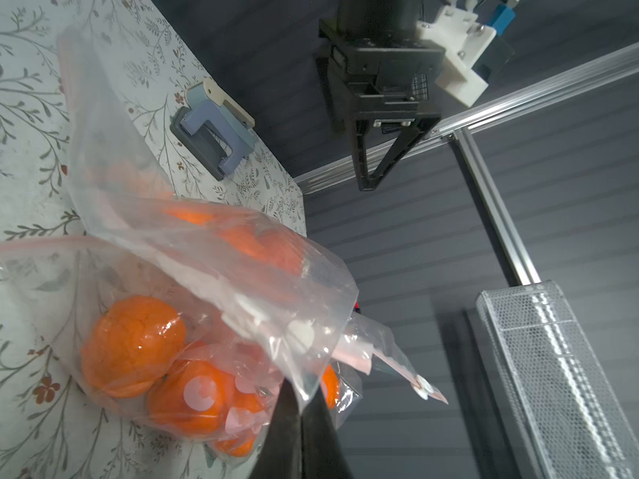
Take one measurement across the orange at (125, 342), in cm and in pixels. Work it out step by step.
Actual span ≈ 6.2 cm
Endpoints: (97, 321), (167, 373)
Span in the image = √((167 - 97)² + (373 - 321)²) = 87 px
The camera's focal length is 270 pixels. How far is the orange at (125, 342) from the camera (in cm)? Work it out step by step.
Distance from the camera = focal length × actual span / span in the image = 270 × 6.2 / 87 = 19.2 cm
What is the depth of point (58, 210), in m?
0.22
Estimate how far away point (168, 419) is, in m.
0.21
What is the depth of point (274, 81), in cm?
58.3
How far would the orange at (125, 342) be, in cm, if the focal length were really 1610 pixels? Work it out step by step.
Distance from the camera = focal length × actual span / span in the image = 1610 × 6.2 / 87 = 114.7 cm
